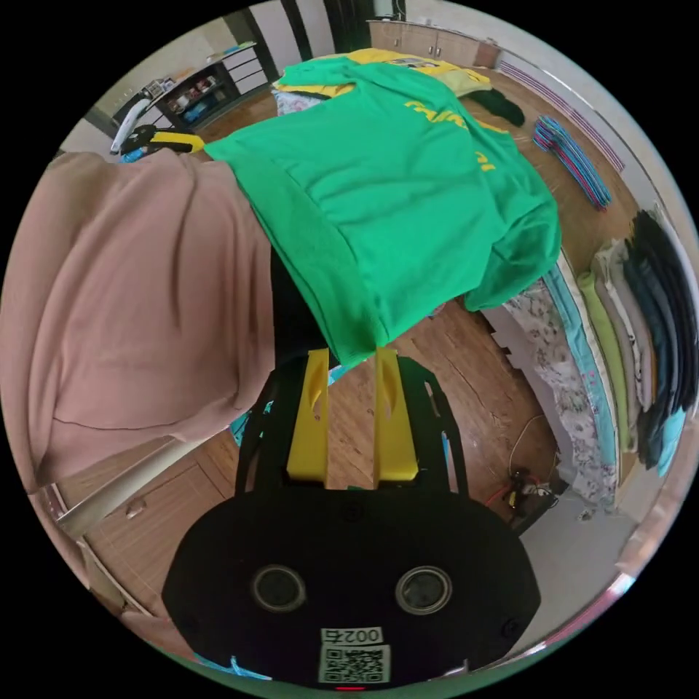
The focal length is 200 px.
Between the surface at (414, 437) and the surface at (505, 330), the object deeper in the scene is the surface at (505, 330).
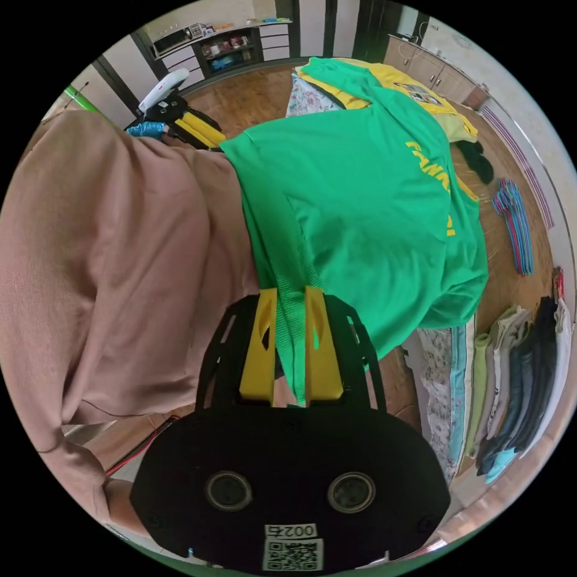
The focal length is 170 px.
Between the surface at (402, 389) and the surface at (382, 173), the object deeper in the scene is the surface at (402, 389).
